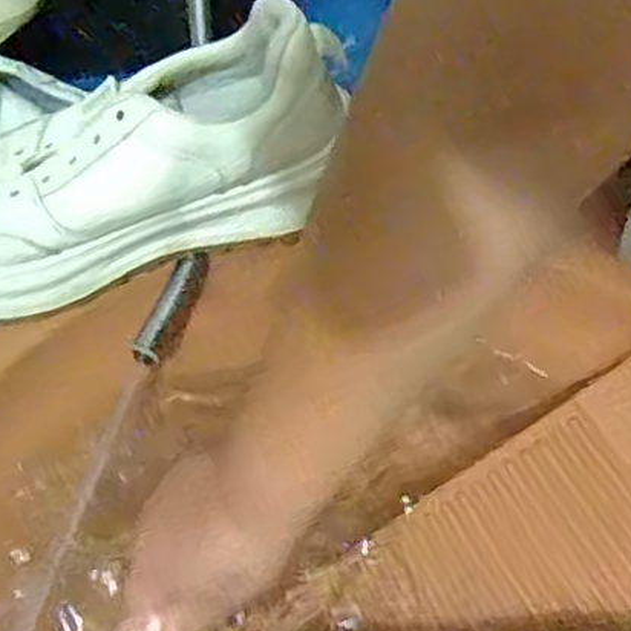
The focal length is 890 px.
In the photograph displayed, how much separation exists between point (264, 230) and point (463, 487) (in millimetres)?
169

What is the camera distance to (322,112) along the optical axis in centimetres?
41.8

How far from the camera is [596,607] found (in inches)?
16.86

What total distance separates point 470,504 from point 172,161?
0.23m

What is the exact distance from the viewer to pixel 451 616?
44.2 cm

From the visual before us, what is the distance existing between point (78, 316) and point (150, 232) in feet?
0.21

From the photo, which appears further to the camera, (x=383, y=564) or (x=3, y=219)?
(x=383, y=564)

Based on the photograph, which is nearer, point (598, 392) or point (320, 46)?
point (320, 46)

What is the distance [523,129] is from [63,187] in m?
0.22

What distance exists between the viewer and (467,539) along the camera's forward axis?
45.5cm

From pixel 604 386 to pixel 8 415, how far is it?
307 mm

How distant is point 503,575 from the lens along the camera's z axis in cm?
44.5

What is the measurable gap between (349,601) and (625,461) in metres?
0.16

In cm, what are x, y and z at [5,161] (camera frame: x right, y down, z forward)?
(-15.7, -7.8, 44.5)

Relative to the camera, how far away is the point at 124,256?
0.44m

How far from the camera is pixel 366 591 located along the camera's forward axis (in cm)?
45.1

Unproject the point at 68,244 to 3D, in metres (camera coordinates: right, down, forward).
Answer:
(-0.118, -0.034, 0.419)

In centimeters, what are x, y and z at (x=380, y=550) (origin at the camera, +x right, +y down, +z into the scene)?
(3.3, 12.1, 45.8)

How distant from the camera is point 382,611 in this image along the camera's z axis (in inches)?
17.56

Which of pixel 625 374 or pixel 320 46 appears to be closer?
pixel 320 46

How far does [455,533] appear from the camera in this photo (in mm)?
457
